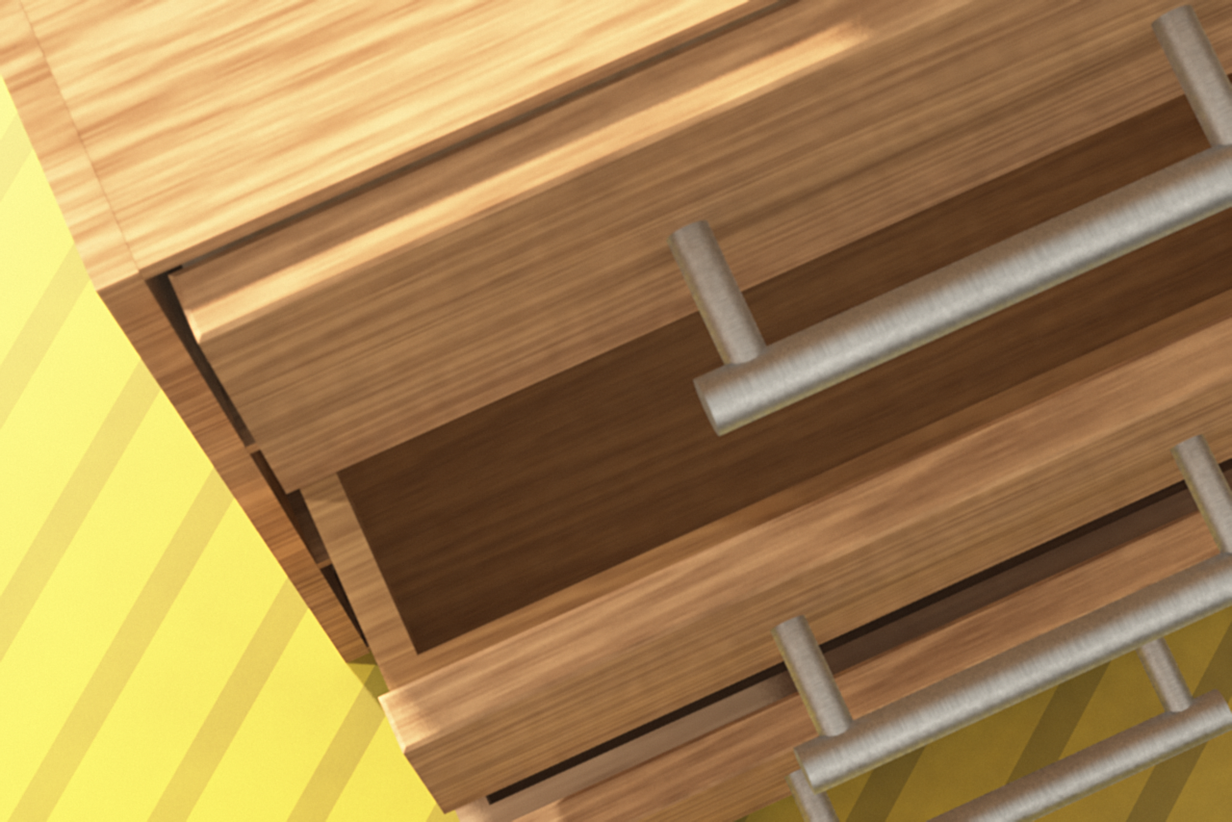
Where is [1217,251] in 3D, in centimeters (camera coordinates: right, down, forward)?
(14.1, -3.7, 88.3)

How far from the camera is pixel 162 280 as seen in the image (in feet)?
2.202

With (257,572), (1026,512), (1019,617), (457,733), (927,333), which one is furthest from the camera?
(257,572)

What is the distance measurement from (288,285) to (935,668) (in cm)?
32.8

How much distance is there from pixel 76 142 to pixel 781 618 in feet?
0.824

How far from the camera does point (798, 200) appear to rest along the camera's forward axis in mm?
674

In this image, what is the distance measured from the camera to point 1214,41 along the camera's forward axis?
2.300 ft

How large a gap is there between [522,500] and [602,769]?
7.3 centimetres

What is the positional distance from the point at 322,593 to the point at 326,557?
0.038 meters

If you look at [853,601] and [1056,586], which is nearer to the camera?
[853,601]

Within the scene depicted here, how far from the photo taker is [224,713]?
1028 millimetres

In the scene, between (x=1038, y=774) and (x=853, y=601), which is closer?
(x=853, y=601)

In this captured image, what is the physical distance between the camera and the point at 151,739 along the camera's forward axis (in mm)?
1027

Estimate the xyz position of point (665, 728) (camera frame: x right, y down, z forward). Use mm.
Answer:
(12, 76, 903)

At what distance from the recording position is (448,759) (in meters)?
0.765

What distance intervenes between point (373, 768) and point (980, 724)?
16.5cm

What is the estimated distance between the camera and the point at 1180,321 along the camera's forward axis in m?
0.765

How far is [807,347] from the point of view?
2.128ft

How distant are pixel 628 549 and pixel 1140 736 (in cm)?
15.3

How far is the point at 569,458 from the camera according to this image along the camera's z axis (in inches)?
34.47

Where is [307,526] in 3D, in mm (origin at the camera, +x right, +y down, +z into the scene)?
(-72, 27, 876)

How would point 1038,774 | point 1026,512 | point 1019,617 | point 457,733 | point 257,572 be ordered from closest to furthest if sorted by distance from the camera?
point 457,733 < point 1026,512 < point 1019,617 < point 1038,774 < point 257,572
